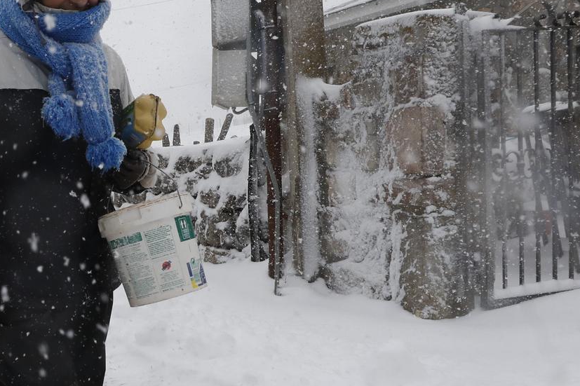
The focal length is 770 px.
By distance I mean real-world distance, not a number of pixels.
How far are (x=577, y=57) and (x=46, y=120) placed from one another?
4550 millimetres

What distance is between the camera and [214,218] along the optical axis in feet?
24.8

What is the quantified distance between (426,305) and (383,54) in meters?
1.67

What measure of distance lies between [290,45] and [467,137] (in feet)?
5.70

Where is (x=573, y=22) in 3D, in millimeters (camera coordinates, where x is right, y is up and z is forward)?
(1802, 1088, 5685)

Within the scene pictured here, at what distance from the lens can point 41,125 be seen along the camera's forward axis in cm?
215

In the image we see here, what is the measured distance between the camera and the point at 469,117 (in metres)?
5.16

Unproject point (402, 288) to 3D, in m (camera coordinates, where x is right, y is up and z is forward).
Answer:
(0.72, -0.65, 5.32)

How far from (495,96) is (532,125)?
65 centimetres

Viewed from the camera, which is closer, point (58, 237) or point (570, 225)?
point (58, 237)

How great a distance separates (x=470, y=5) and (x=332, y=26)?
2379 millimetres

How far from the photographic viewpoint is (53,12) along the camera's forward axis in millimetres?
2206

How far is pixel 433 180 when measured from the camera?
5070mm

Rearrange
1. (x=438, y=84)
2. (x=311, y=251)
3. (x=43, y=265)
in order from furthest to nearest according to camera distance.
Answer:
(x=311, y=251)
(x=438, y=84)
(x=43, y=265)

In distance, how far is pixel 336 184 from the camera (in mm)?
5911

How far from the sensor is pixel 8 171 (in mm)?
2089

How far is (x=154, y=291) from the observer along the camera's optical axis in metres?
2.26

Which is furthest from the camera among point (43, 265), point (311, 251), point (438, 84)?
point (311, 251)

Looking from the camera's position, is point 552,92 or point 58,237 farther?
point 552,92

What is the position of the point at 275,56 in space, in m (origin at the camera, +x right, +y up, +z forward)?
(-0.15, 1.07, 6.35)

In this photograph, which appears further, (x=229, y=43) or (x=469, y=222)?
(x=229, y=43)

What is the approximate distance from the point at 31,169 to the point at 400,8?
11564 millimetres

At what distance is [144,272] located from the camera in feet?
7.39
